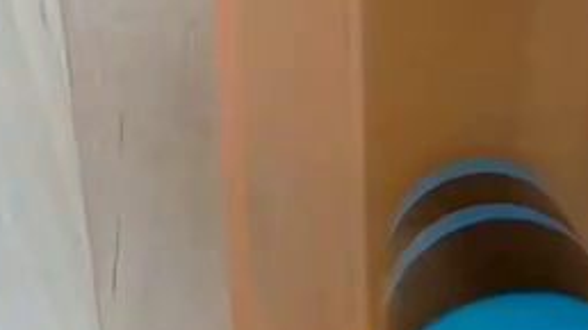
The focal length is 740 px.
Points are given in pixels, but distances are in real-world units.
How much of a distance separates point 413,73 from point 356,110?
0.012m

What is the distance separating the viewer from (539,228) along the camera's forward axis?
9.3cm

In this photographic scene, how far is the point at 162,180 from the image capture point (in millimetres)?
147

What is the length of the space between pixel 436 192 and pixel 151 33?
2.28 inches

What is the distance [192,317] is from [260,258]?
0.019 metres

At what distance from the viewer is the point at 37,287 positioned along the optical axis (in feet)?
0.506

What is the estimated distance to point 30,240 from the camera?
0.152m

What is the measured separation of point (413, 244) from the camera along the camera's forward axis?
0.338 ft

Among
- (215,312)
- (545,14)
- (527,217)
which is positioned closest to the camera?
(527,217)

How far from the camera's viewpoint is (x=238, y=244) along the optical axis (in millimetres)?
148

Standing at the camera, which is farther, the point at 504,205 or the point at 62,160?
the point at 62,160

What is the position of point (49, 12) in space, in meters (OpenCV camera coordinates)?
(-0.041, -0.026, 0.141)

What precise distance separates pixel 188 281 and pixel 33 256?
0.029 meters

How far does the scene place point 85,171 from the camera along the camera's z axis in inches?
5.82

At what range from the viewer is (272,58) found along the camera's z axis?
0.456ft

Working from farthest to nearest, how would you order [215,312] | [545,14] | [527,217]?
[215,312] > [545,14] > [527,217]

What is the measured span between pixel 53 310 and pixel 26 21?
0.055m

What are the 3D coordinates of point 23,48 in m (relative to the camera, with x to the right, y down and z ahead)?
(-0.046, -0.020, 0.143)

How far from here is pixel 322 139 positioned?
0.142 meters

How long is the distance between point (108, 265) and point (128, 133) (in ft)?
0.088

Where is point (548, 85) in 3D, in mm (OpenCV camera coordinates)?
(47, -15, 135)

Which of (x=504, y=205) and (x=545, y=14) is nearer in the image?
(x=504, y=205)

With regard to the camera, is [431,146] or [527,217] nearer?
[527,217]
